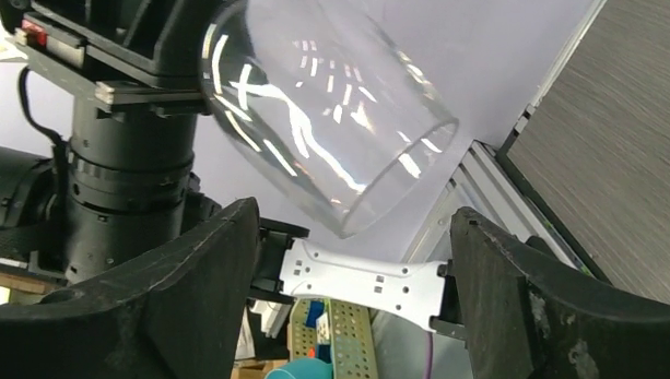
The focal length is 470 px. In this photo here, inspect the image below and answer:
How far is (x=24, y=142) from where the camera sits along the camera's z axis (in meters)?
0.617

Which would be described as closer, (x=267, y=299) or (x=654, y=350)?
(x=654, y=350)

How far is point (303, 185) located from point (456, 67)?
545mm

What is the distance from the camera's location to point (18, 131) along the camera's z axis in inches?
23.99

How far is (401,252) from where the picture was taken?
2.663 ft

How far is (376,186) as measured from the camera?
0.150 m

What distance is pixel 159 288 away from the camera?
0.274ft

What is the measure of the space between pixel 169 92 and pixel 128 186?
0.198 ft

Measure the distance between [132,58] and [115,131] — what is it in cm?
4.2

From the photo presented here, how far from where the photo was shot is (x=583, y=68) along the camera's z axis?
1.749ft

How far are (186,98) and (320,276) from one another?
1.098ft

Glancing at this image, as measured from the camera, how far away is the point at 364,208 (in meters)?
0.151

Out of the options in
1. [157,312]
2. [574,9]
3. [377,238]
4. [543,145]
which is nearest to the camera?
[157,312]

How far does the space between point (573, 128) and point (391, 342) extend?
451mm

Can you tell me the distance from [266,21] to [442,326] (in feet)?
1.111

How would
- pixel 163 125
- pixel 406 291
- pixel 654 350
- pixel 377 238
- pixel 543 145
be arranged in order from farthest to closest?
pixel 377 238 → pixel 543 145 → pixel 406 291 → pixel 163 125 → pixel 654 350

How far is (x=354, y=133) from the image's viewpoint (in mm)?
139

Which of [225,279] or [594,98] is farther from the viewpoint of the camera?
[594,98]

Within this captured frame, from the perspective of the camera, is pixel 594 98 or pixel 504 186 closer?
pixel 594 98

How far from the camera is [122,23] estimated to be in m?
0.207

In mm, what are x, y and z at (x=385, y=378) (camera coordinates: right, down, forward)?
(83, 306, 780)

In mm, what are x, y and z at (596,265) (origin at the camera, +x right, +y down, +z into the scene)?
(259, 76, 457)

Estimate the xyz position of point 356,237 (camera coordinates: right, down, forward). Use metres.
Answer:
(0.037, 0.078, 0.785)
